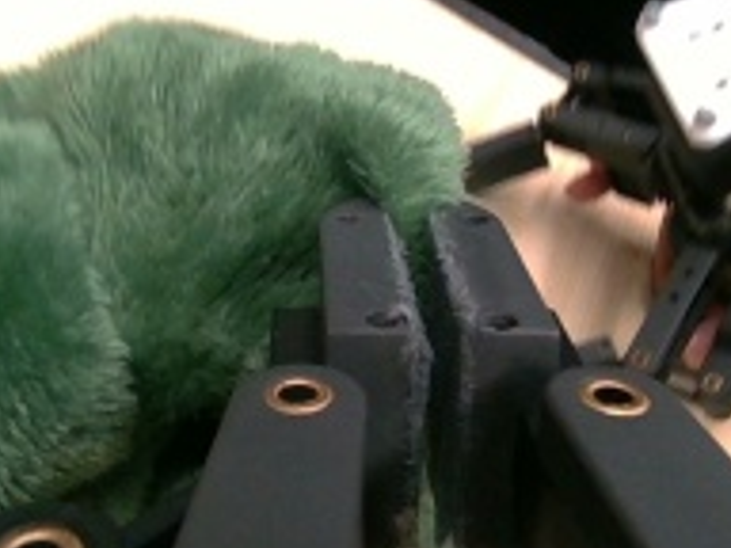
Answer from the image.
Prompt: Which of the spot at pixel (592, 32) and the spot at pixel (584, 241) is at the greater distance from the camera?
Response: spot at pixel (592, 32)

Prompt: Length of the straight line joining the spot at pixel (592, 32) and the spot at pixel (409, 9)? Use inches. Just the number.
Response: 36.3

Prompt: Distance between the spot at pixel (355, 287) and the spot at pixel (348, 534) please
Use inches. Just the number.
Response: 1.3

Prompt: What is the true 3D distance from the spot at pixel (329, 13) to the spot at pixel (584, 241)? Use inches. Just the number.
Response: 6.4

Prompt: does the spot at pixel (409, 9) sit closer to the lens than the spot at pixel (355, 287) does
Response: nope

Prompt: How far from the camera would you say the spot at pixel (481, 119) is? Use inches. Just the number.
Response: 15.2

